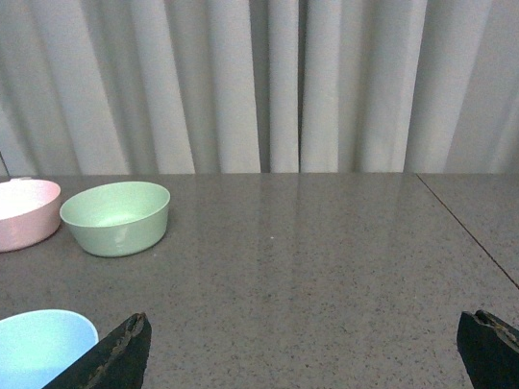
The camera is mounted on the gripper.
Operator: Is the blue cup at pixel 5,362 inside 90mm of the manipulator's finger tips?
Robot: no
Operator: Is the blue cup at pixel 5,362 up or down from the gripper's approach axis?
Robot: down
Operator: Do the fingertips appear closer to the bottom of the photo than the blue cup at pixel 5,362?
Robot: no
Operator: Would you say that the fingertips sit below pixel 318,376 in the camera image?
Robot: no
